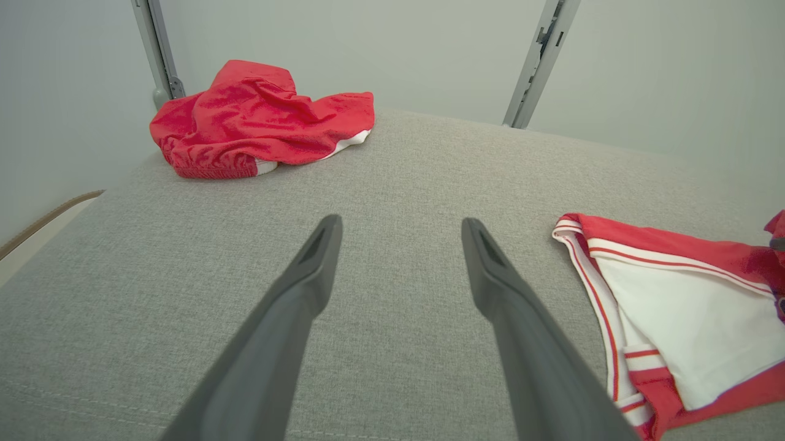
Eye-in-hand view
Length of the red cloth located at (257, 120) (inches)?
about 11 inches

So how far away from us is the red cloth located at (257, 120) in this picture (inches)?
about 13 inches

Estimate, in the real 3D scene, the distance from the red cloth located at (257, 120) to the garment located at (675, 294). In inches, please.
about 17 inches

